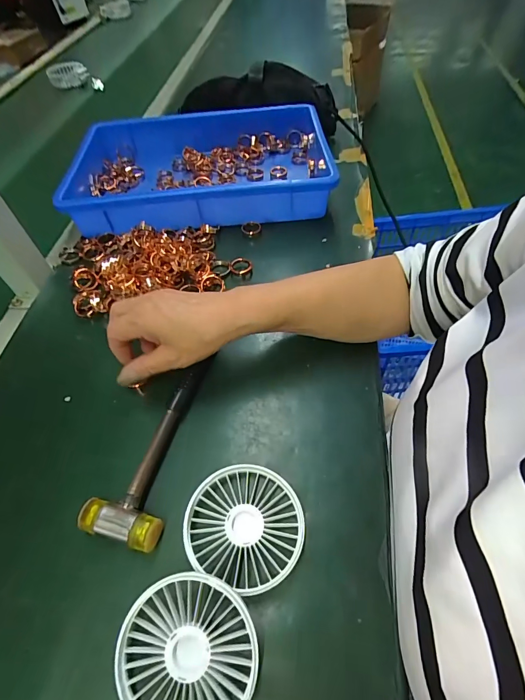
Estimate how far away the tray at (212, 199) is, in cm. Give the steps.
Edges: (53, 197), (339, 173)
Physical size ≈ 43.7 cm
Apparent size = √((339 - 53)² + (197 - 173)²) = 287 px
Focal length ≈ 360 px
Distance = focal length × physical size / apparent size = 360 × 43.7 / 287 = 54.8 cm
